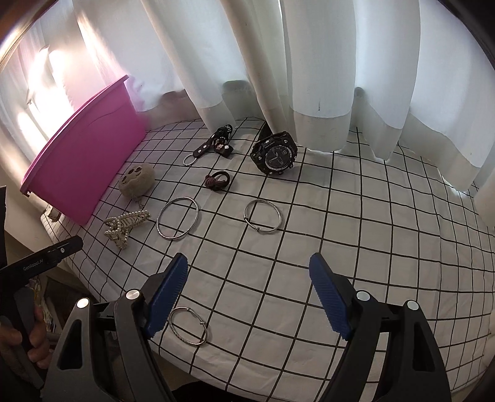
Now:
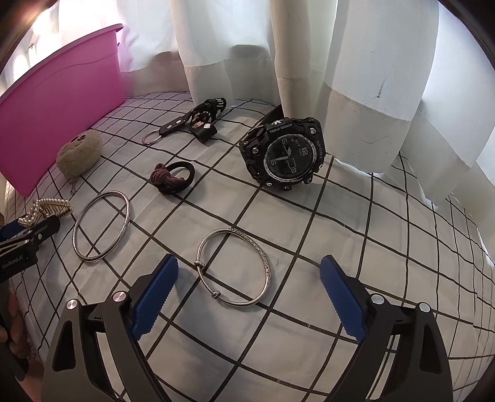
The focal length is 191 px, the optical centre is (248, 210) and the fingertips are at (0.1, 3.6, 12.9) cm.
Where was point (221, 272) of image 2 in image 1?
[257, 219]
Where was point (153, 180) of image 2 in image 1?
[207, 184]
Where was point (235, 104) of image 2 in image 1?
[237, 125]
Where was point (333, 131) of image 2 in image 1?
[301, 134]
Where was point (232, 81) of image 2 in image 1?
[230, 108]
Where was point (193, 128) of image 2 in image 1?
[217, 149]
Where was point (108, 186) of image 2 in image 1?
[173, 196]
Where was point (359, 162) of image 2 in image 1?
[321, 148]
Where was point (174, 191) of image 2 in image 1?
[221, 188]
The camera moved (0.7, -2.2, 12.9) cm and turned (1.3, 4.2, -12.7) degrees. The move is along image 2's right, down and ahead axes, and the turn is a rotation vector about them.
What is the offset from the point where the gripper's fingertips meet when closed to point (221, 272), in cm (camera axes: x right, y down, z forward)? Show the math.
Match in image 1: (257, 219)
Lens distortion: too large to triangulate
Estimated depth ~ 11.4 cm
Right of the camera ~ -1.7 cm
Down from the camera ~ 3.9 cm
From the fingertips = (right, down, depth) - fingertips = (-1.7, 3.9, 11.4) - (0.1, 3.6, 12.9) = (-1.8, 0.3, -1.5) cm
Between the fingers? yes
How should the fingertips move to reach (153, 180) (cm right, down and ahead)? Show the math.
Match in image 1: (207, 184)
Lens distortion: too large to triangulate
Estimated depth ~ 14.0 cm
Right of the camera ~ -7.8 cm
Down from the camera ~ -2.5 cm
From the fingertips = (right, down, depth) - fingertips = (-7.8, -2.5, 14.0) - (0.1, 3.6, 12.9) = (-7.9, -6.1, 1.1) cm
Between the fingers? no
